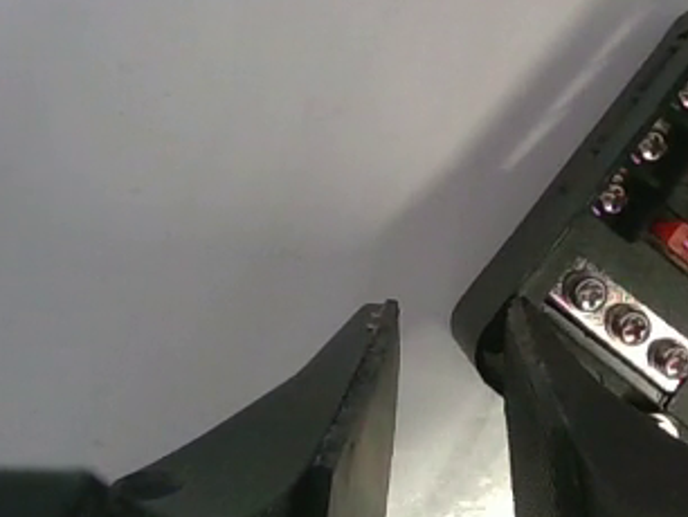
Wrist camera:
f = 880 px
(1) I need the depth offset of the spot at <32, 378> relative to the spot at <558, 407>, please. Roughly is fine. Reply in plain English.
Solution: Around 0.08 meters deeper.
(2) Which of the spot at <509, 495> or the spot at <648, 336> is the shorter distance from the camera? Reply in plain English.
Solution: It's the spot at <648, 336>.
(3) How far off is the spot at <122, 398> from whoever took this picture? Roughly is fine. Reply in plain English.
Solution: 0.18 meters, roughly.
(4) Kindly provide the distance between the spot at <149, 120> and the spot at <122, 398>. Roughly is fine. Reply in plain English.
Solution: Just about 0.05 meters.
(5) How much distance separates the camera from the spot at <149, 120>? Roughly is fine. Reply in plain English.
Solution: That's 0.17 meters.
(6) what depth is the spot at <297, 129> at
Roughly is fine. Reply in plain English.
Solution: That's 0.17 meters.
